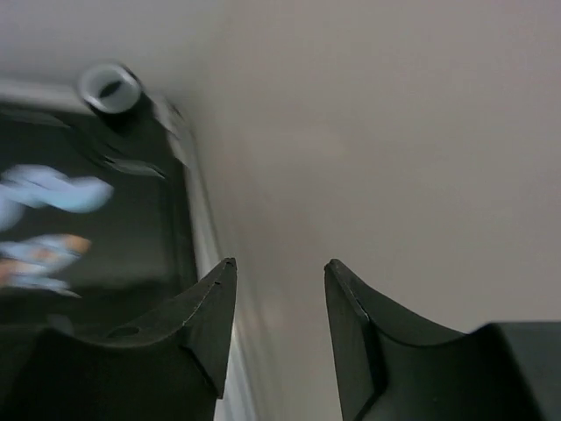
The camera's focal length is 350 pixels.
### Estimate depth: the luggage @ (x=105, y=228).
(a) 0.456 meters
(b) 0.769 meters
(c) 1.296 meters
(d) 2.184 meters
a

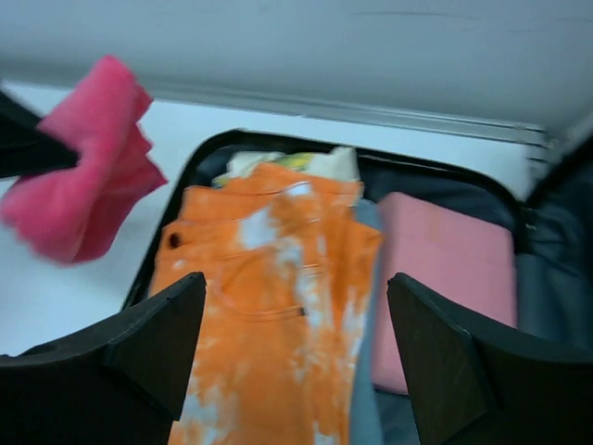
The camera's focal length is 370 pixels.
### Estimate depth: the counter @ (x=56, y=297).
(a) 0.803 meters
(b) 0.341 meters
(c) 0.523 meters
c

